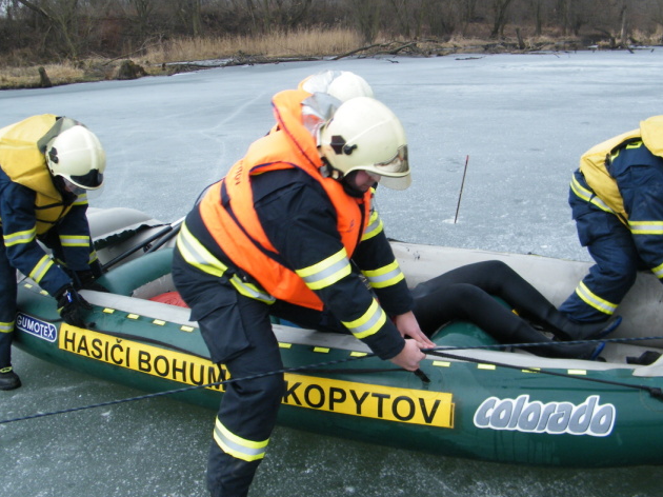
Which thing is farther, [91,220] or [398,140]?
[91,220]

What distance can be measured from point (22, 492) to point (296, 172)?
1.65 metres

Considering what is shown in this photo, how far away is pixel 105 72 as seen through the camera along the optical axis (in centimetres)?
1789

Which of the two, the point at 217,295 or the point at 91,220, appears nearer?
the point at 217,295

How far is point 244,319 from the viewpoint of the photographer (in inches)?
91.7

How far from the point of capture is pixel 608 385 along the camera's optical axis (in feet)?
7.54

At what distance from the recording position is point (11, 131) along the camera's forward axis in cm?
305

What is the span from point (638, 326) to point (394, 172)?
1.71 metres

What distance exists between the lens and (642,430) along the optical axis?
2.25 meters

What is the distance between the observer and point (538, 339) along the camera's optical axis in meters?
2.83

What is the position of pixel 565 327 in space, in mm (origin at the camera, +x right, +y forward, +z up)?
(1052, 3014, -357)

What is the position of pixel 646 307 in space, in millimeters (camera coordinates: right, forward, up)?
(1457, 3097, -275)

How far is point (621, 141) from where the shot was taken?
9.92ft

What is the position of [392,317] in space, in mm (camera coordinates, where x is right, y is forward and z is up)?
(239, 2658, -272)

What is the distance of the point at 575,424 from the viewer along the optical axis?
228 centimetres

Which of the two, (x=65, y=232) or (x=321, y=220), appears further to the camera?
(x=65, y=232)

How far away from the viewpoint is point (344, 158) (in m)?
2.08

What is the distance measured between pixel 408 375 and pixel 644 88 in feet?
32.2

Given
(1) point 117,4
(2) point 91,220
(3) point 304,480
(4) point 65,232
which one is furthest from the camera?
(1) point 117,4

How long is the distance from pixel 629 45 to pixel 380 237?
2150cm

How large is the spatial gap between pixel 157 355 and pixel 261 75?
45.9ft

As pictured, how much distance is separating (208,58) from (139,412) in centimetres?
2033

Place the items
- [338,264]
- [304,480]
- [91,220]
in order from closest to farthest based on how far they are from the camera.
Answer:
1. [338,264]
2. [304,480]
3. [91,220]
